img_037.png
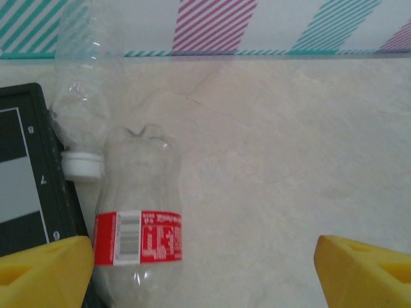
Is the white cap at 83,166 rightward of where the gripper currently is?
No
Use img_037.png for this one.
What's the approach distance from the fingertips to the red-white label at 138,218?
5.5 cm
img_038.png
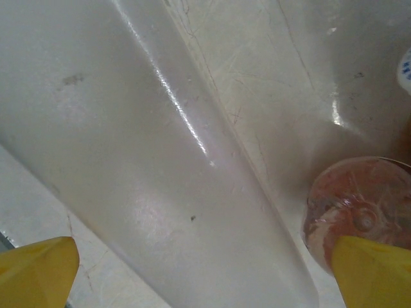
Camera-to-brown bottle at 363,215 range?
10.9 cm
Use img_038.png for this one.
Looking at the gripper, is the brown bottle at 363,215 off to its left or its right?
Right
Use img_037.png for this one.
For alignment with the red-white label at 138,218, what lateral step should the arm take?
4.0 cm to the left
